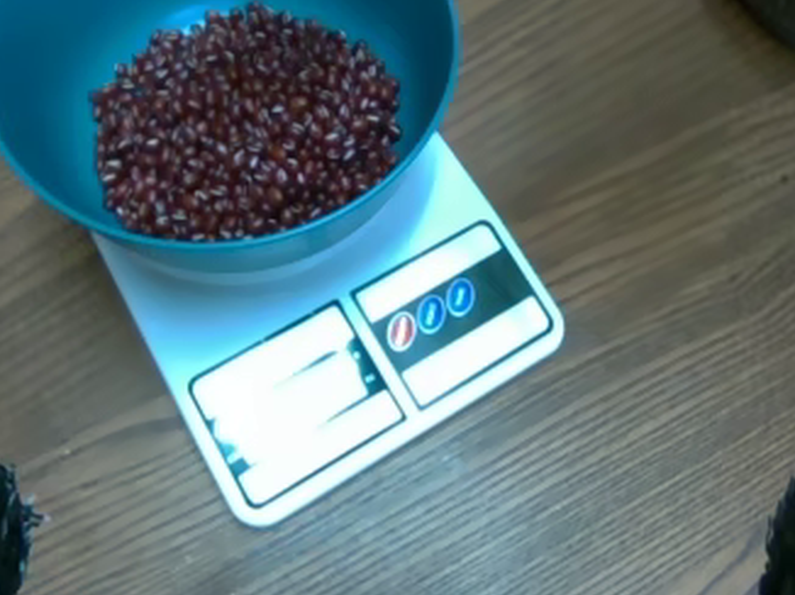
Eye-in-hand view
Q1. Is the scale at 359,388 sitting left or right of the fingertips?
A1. Left

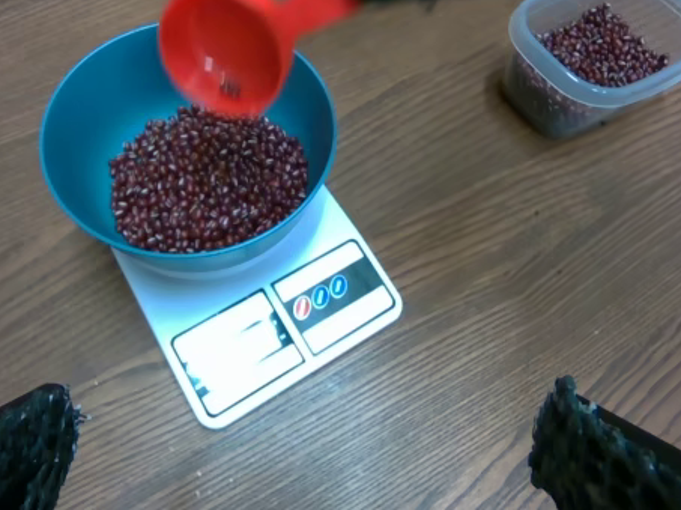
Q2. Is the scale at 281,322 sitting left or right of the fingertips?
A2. Left

